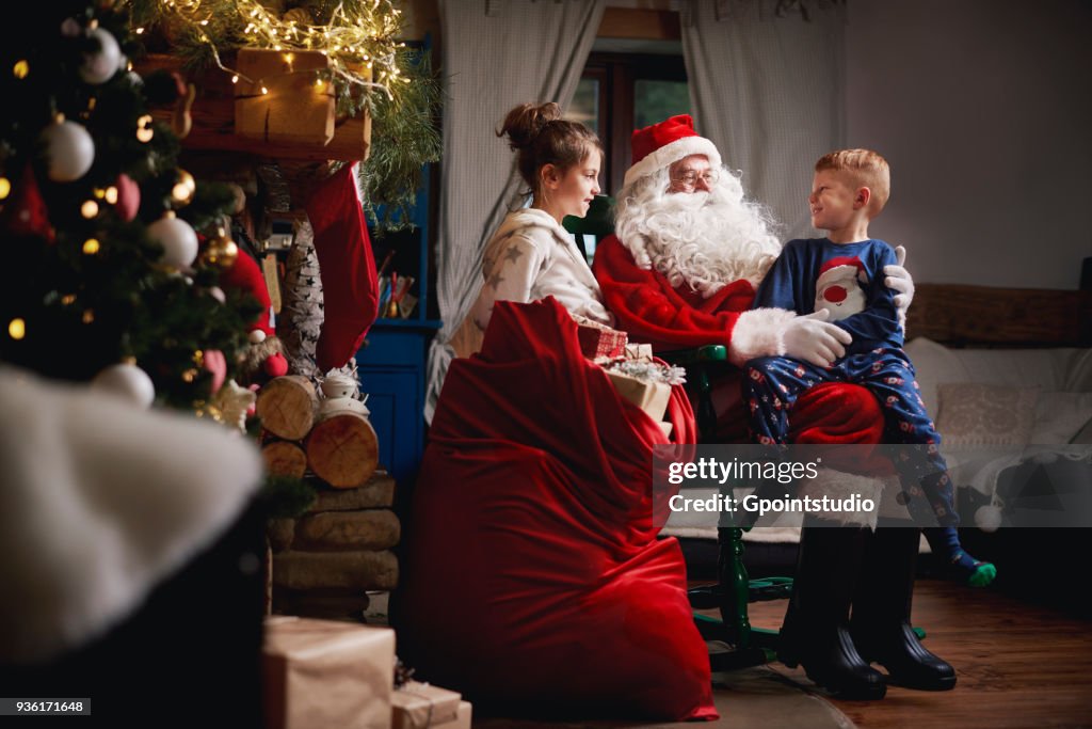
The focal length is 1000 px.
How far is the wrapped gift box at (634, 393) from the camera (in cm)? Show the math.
Edges: (606, 374), (671, 390)
Actual size ≈ 14.9 cm
Size in pixels = √((671 − 606)² + (390 − 374)²) = 67 px
Depth = focal length × actual size / size in pixels = 1000 × 14.9 / 67 = 222.4 cm
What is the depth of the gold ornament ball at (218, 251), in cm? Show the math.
Edges: (201, 253), (238, 253)
Actual size ≈ 5.8 cm
Size in pixels = 238 − 201 = 37 px
Depth = focal length × actual size / size in pixels = 1000 × 5.8 / 37 = 156.8 cm
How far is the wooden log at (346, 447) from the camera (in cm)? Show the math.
Edges: (342, 413), (342, 489)
Actual size ≈ 17.0 cm
Size in pixels = 489 − 413 = 76 px
Depth = focal length × actual size / size in pixels = 1000 × 17.0 / 76 = 223.7 cm
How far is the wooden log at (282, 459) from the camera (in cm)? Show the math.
Edges: (263, 458), (306, 458)
Actual size ≈ 9.6 cm
Size in pixels = 306 − 263 = 43 px
Depth = focal length × actual size / size in pixels = 1000 × 9.6 / 43 = 223.3 cm
